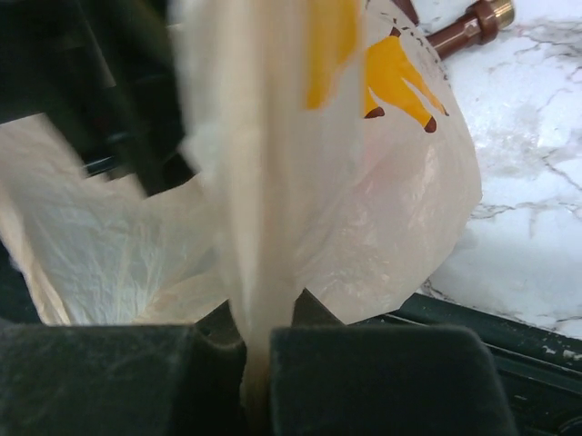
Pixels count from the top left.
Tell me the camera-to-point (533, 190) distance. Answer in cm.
25.3
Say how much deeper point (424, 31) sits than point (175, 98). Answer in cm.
13.3
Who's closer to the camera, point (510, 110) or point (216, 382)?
point (216, 382)
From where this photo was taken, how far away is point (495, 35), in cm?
23.0
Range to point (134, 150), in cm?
12.4
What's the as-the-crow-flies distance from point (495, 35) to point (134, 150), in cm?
23.6
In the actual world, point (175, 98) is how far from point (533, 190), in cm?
25.1
